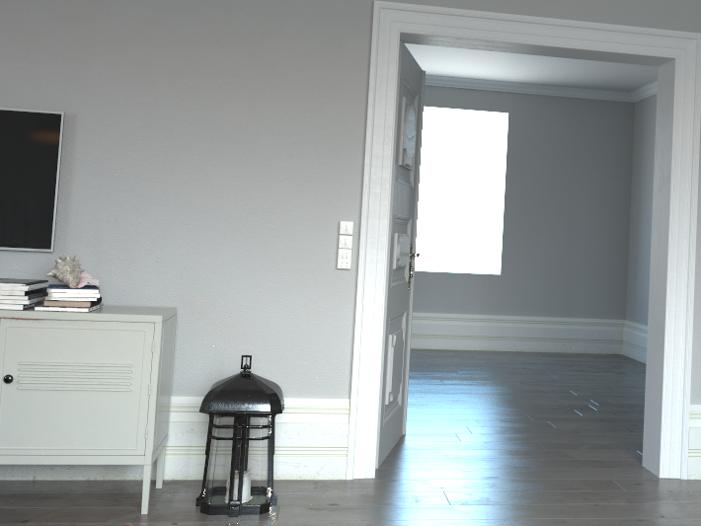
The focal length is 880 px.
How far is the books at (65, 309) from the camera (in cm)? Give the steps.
Edge pixels: (34, 307), (101, 306)
True size ~ 26.5 cm
Size in the image = sqrt((101 - 34)**2 + (307 - 306)**2) = 67 px
Distance from the camera = focal length * true size / size in the image = 880 * 26.5 / 67 = 348.1 cm
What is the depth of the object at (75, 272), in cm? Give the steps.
Edge pixels: (55, 261), (99, 286)
True size ~ 20.1 cm
Size in the image = sqrt((99 - 55)**2 + (286 - 261)**2) = 51 px
Distance from the camera = focal length * true size / size in the image = 880 * 20.1 / 51 = 346.8 cm
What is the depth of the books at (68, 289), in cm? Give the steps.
Edge pixels: (47, 288), (99, 288)
True size ~ 20.7 cm
Size in the image = 99 - 47 = 52 px
Distance from the camera = focal length * true size / size in the image = 880 * 20.7 / 52 = 350.3 cm
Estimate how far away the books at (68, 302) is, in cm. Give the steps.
Edge pixels: (43, 302), (100, 303)
True size ~ 23.0 cm
Size in the image = sqrt((100 - 43)**2 + (303 - 302)**2) = 57 px
Distance from the camera = focal length * true size / size in the image = 880 * 23.0 / 57 = 355.1 cm
